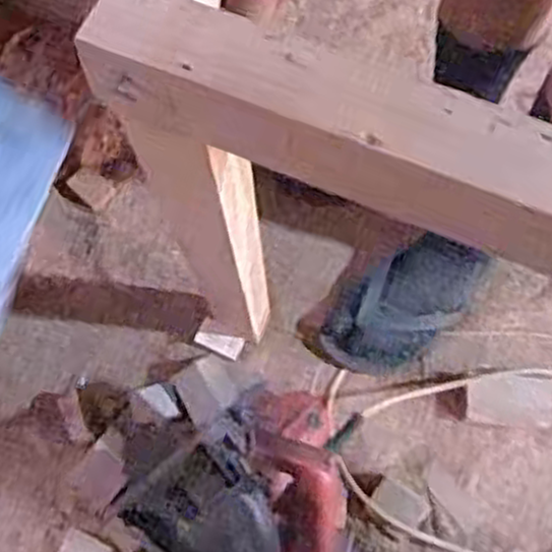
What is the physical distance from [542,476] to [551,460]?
0.074 ft

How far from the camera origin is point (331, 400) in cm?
97.5

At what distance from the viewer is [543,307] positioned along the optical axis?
1041 mm

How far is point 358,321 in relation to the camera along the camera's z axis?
1032mm

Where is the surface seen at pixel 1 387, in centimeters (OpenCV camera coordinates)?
(-34.3, 13.9, 101.0)

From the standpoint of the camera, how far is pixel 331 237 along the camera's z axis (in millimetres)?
1087

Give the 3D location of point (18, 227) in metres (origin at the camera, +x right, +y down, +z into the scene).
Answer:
(-0.108, -0.021, 0.334)

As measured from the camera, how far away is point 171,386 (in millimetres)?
985

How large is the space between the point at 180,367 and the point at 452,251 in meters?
0.390

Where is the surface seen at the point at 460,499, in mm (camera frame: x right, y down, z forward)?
(203, 246, 939)

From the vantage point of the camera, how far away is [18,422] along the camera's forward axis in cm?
99.5

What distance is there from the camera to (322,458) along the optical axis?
31.60 inches

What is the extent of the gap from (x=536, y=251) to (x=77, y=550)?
0.670m

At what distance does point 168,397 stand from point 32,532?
8.37 inches

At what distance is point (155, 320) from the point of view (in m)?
1.031

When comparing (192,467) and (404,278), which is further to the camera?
(404,278)

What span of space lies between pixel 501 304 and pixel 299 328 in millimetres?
258

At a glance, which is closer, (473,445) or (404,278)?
(473,445)

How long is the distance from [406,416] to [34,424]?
0.447 meters

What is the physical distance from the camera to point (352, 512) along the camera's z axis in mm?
920
